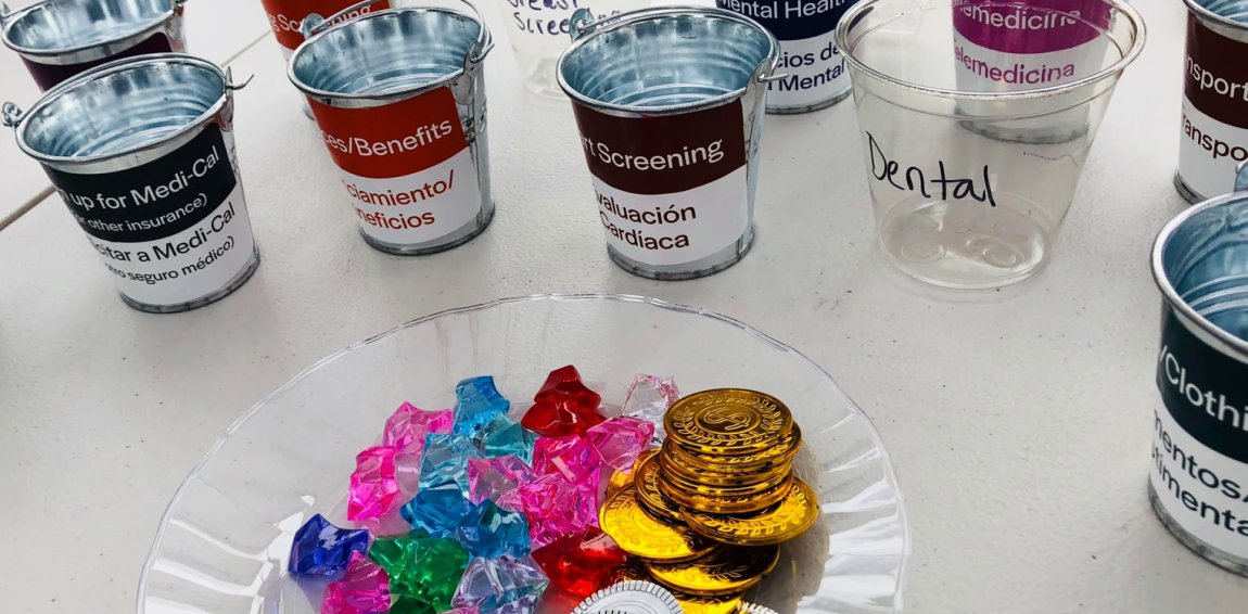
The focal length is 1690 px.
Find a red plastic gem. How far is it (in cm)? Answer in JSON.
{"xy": [582, 562], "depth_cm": 48.7}
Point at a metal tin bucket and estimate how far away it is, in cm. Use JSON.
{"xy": [671, 131], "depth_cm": 53.9}
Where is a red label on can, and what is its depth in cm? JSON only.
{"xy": [405, 166], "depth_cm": 58.6}
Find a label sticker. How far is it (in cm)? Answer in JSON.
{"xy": [167, 221], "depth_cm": 58.1}
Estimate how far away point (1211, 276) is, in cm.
45.8
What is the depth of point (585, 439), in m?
0.521
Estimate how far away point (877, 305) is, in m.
0.565
